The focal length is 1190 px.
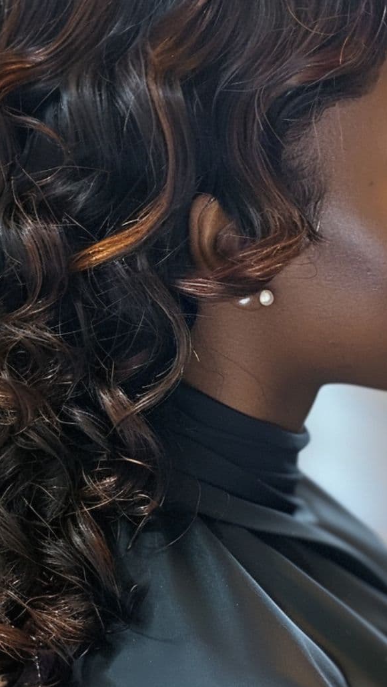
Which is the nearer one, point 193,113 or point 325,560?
point 193,113

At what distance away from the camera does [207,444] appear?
0.70 m

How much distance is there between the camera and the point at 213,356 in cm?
69

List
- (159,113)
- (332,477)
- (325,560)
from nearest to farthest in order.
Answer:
(159,113)
(325,560)
(332,477)

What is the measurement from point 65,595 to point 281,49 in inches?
12.2

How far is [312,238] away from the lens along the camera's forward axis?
0.64m

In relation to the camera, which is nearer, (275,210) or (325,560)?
(275,210)

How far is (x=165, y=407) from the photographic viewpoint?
27.2 inches

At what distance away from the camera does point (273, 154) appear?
0.62 m

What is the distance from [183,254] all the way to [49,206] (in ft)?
0.25

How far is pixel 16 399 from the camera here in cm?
64

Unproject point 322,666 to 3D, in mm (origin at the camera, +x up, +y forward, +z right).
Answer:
(-175, 647, 70)

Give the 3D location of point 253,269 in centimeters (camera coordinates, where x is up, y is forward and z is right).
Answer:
(4, 62, 3)

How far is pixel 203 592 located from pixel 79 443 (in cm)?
11

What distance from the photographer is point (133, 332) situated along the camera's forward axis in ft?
2.12

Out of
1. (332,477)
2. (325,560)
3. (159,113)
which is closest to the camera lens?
(159,113)

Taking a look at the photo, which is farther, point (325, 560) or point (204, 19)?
point (325, 560)

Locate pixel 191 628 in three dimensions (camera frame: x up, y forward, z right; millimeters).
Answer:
(-150, 628, -1)

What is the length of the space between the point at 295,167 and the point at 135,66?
0.10 meters

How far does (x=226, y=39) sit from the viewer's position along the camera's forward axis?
23.8 inches

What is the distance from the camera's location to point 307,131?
625 mm

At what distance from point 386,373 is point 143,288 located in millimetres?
164

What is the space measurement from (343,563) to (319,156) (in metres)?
0.30
